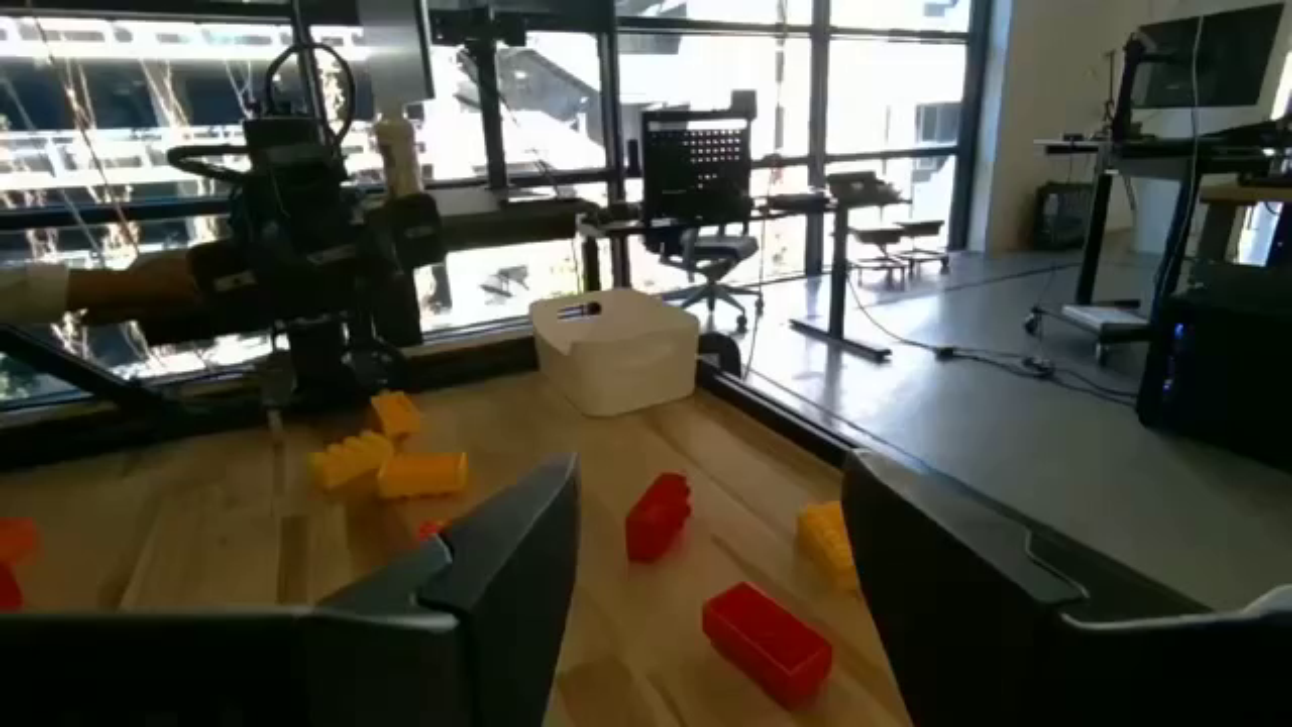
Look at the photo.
- If the robot shifts sideways to the camera's left, does it go toward or away from the orange block @ [418, 475]?
- Toward
- Making a collage where they overlap and the real depth order is kept, which of the orange block @ [418, 475] or the red block @ [756, 633] goes behind?
- The orange block
- Nudge the yellow block @ [822, 532] a little leftward in the picture: are the orange block @ [418, 475] and the yellow block @ [822, 532] then closer together or further apart?
- Closer together
- If the camera faces along -z, as in OpenGL, which would have the larger z coordinate, the orange block @ [418, 475] or the red block @ [756, 633]?
- The red block
- A curtain is lowered over the photo from its top edge. Which of the red block @ [756, 633] or the orange block @ [418, 475] gets covered first?
- The orange block
